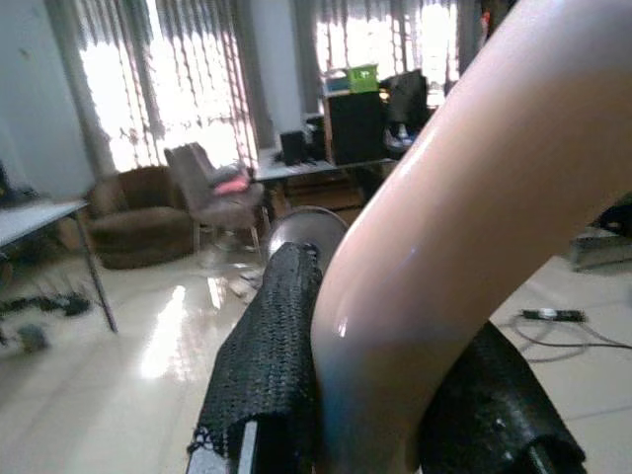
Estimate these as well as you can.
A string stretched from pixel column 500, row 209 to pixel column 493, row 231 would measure 0.004 metres.
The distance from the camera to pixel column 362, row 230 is 0.062 metres.
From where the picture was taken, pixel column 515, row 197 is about 0.065 metres away.
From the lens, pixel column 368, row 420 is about 0.060 metres away.
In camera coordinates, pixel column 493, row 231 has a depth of 0.066 metres.
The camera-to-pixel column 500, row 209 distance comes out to 0.066 metres.
